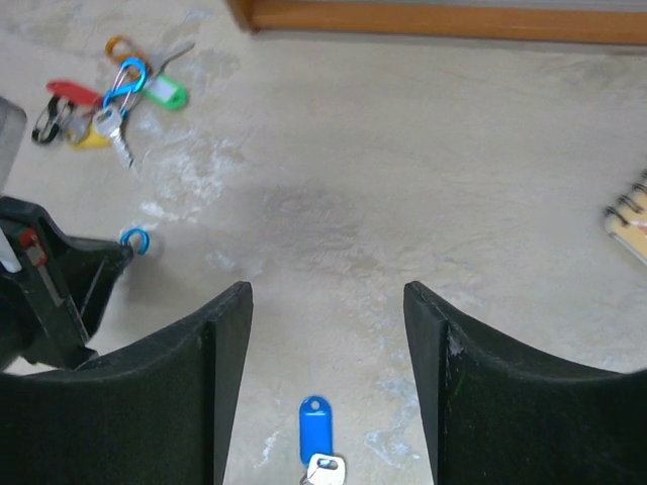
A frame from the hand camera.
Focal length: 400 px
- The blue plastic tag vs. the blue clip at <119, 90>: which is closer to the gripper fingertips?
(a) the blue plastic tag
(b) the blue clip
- a
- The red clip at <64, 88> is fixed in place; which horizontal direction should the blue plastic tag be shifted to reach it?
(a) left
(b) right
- a
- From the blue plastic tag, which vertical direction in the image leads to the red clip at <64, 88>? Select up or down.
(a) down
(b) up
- b
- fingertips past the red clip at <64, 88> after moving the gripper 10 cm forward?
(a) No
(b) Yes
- a
